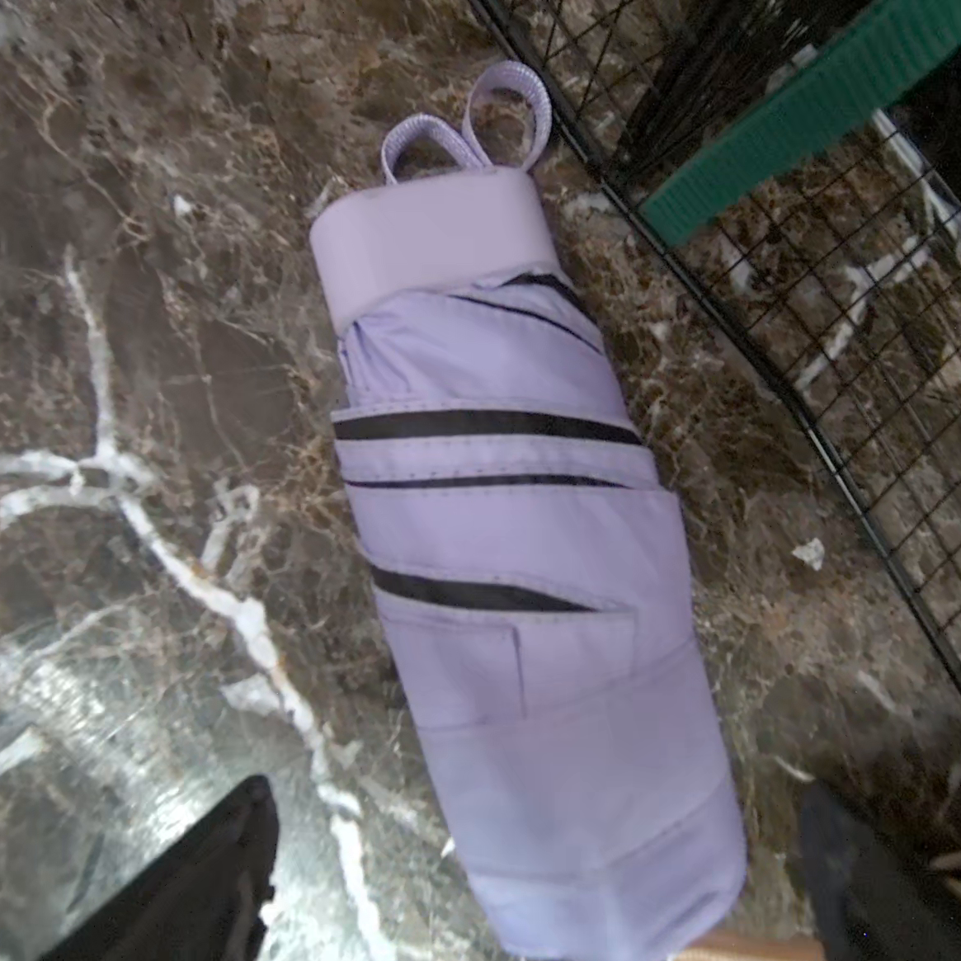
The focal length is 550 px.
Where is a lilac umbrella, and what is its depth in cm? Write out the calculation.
Position in the image: (517, 520)
Opposite edges: (374, 581), (664, 490)
Size in the image = √((664 − 374)² + (581 − 490)²) = 304 px
Actual size ≈ 6.5 cm
Distance from the camera = focal length × actual size / size in the image = 550 × 6.5 / 304 = 11.8 cm
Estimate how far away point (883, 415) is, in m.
0.17
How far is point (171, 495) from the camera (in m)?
0.13
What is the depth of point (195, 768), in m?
0.13
